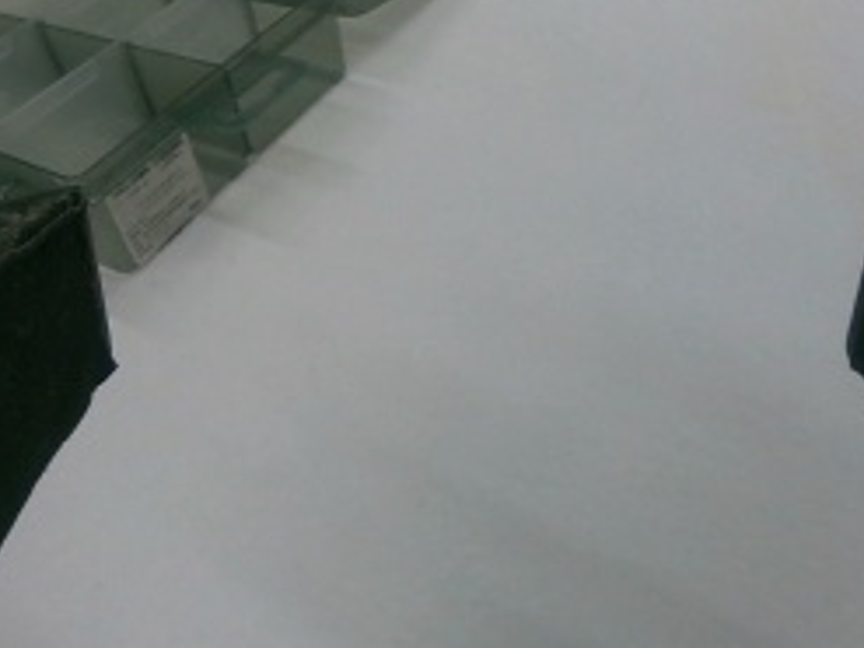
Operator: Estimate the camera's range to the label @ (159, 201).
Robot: Estimated at 24 cm.
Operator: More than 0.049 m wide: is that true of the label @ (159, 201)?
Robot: no
